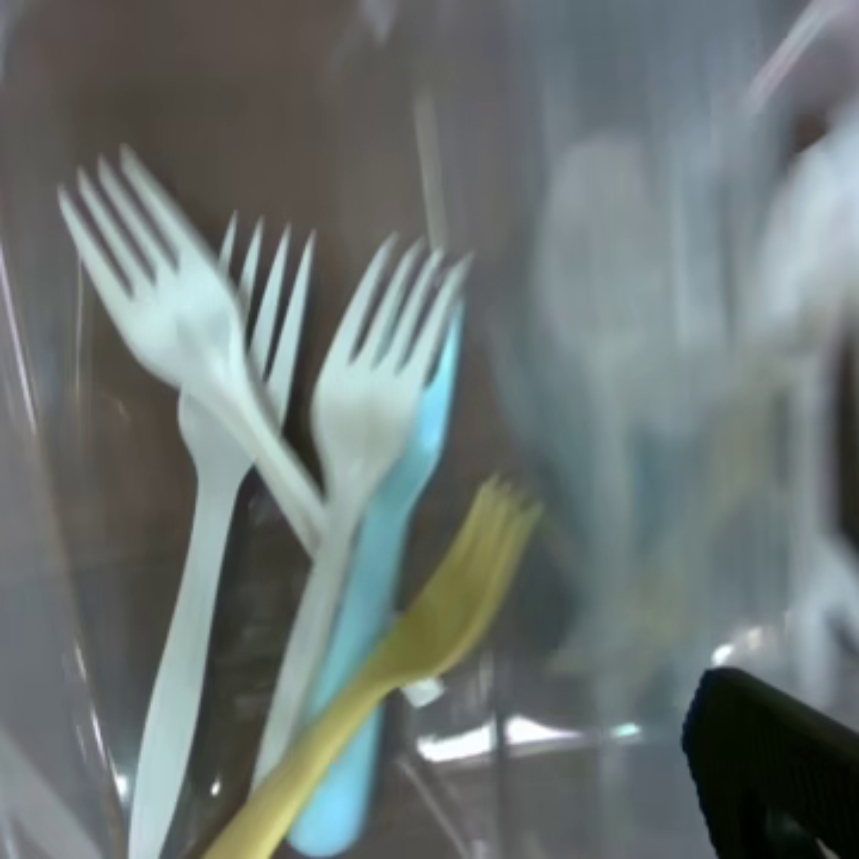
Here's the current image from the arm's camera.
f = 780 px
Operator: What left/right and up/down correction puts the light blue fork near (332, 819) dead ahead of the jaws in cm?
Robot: Right 0 centimetres, then down 13 centimetres.
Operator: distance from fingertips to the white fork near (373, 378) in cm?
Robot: 12 centimetres.
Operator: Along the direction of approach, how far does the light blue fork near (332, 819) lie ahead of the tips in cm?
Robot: 8 centimetres.
